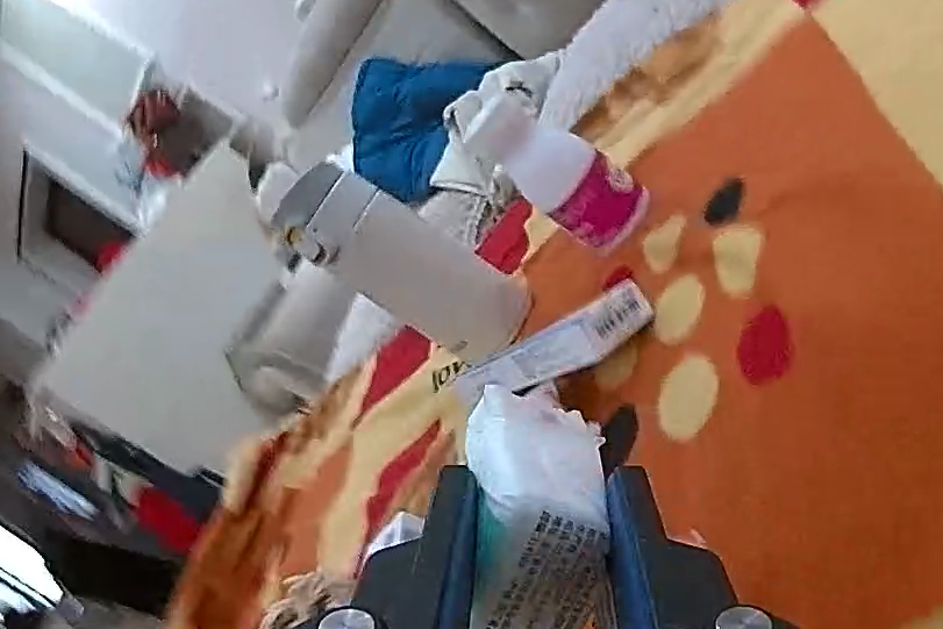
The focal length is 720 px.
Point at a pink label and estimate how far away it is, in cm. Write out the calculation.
Pixel: (608, 204)
Endpoints: (578, 238), (627, 172)
Apparent span = √((627 - 578)² + (238 - 172)²) = 82 px
Actual span ≈ 4.8 cm
Distance = focal length × actual span / apparent span = 720 × 4.8 / 82 = 42.1 cm
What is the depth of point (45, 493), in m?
3.56
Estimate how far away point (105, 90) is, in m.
2.40
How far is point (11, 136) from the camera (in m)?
2.69
